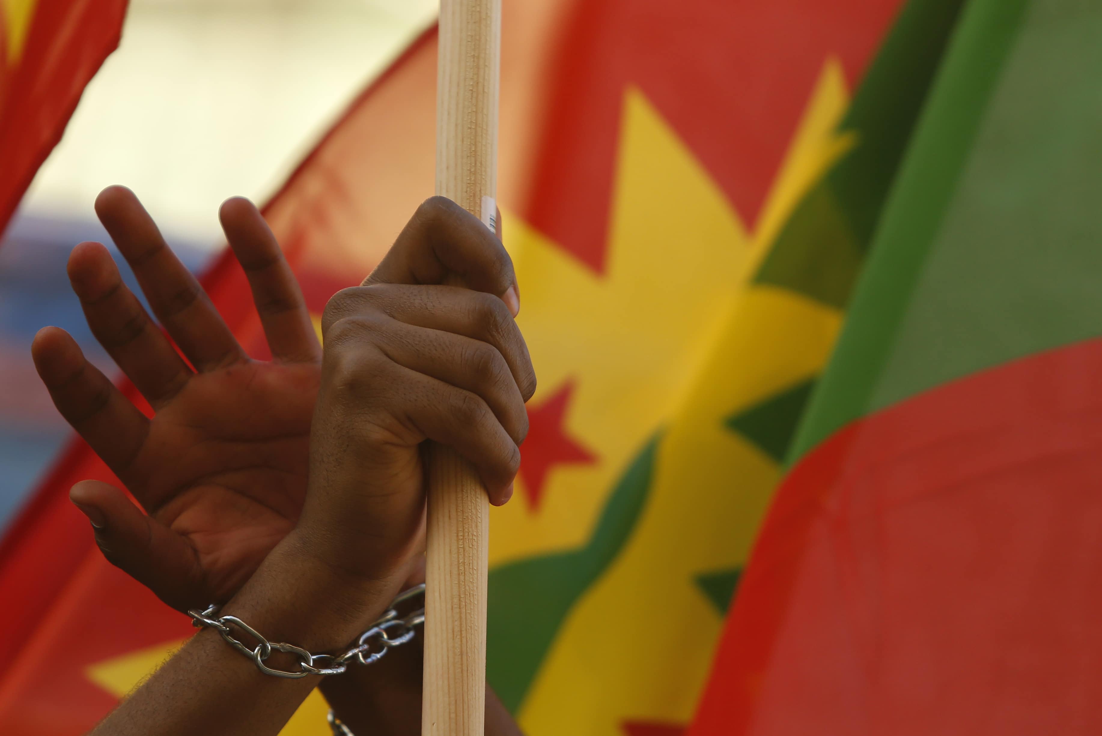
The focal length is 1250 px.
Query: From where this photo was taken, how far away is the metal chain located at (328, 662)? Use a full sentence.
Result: Seen from the camera, the metal chain located at (328, 662) lies at a depth of 49.5 cm.
